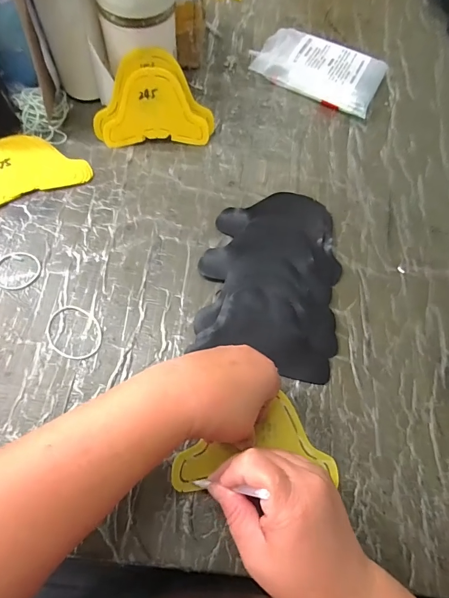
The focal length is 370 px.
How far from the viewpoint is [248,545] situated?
9.53 inches

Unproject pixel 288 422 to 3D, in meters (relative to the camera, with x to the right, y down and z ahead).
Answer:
(0.059, 0.114, 0.342)

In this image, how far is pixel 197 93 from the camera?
508 mm

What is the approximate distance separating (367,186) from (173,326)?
0.970ft

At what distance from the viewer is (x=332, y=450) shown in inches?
13.26

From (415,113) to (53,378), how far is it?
564 mm

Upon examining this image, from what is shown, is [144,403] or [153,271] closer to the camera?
[144,403]

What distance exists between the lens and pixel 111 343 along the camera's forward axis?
0.365 m

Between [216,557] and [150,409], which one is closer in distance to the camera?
[150,409]

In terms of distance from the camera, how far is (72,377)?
35.0 cm

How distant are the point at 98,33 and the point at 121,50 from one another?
0.095 ft

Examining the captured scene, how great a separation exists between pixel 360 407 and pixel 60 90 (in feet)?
1.703

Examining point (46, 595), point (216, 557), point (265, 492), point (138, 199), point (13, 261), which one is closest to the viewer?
point (265, 492)

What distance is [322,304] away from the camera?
39.1 centimetres

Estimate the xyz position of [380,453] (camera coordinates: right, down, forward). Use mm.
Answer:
(142, 140, 337)

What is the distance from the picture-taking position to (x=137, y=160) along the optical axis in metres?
0.458

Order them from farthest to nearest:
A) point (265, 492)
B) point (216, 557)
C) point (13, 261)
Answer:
point (13, 261) → point (216, 557) → point (265, 492)

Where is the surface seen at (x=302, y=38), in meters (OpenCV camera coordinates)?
(0.112, -0.372, 0.529)

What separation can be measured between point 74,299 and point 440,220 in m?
0.429

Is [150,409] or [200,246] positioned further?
[200,246]

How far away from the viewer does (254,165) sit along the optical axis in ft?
1.535

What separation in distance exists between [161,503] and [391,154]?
48.3 centimetres

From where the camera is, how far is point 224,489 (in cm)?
26.1
